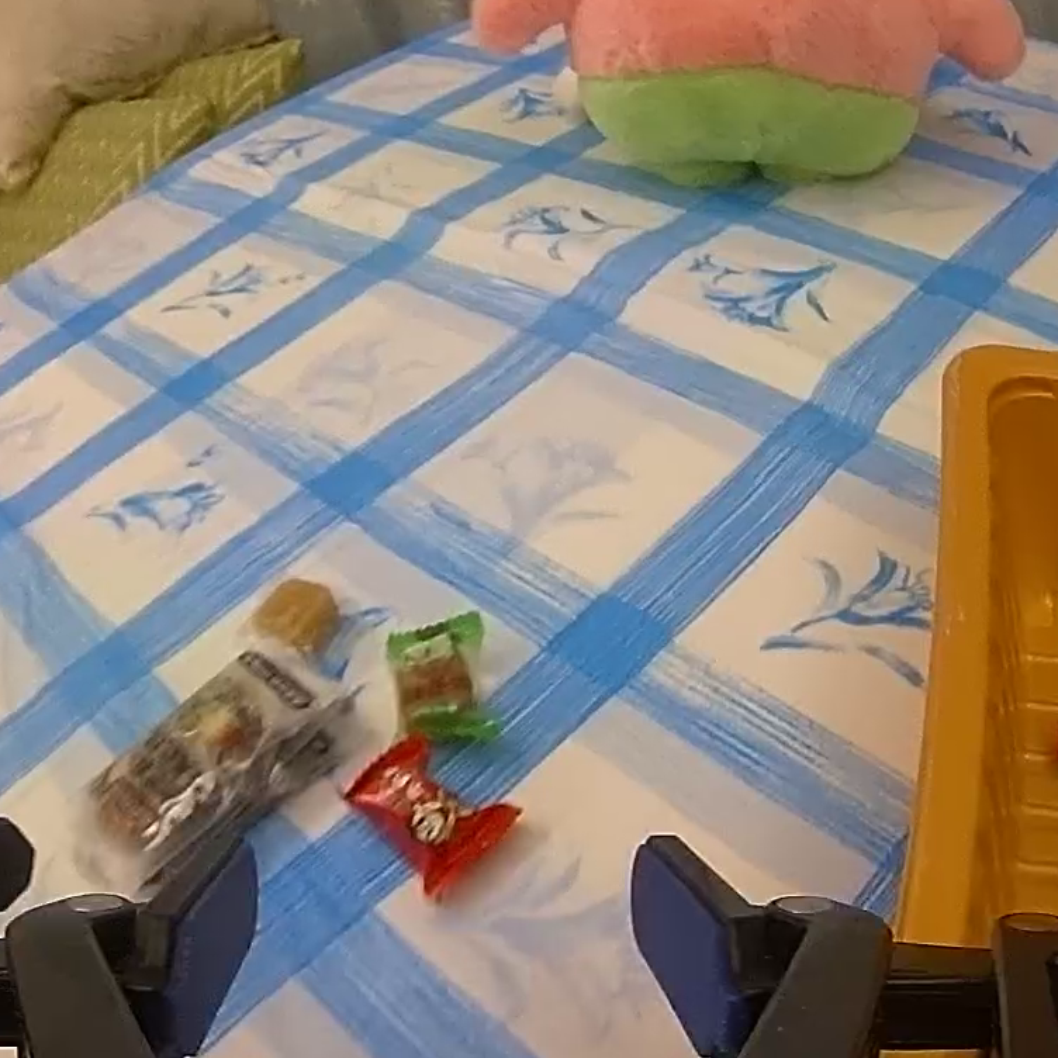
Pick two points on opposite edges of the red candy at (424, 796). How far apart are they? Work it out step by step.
Physical size ≈ 3.6 cm
Opposite edges: (385, 750), (477, 857)
Size in the image = √((477 − 385)² + (857 − 750)²) = 141 px
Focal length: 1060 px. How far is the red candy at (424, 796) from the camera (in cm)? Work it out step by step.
Depth = focal length × physical size / size in the image = 1060 × 3.6 / 141 = 27.1 cm
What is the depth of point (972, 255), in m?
0.381
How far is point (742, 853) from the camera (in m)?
0.244
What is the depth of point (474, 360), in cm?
40.7
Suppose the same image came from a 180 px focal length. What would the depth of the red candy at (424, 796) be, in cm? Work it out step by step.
Depth = focal length × physical size / size in the image = 180 × 3.6 / 141 = 4.6 cm
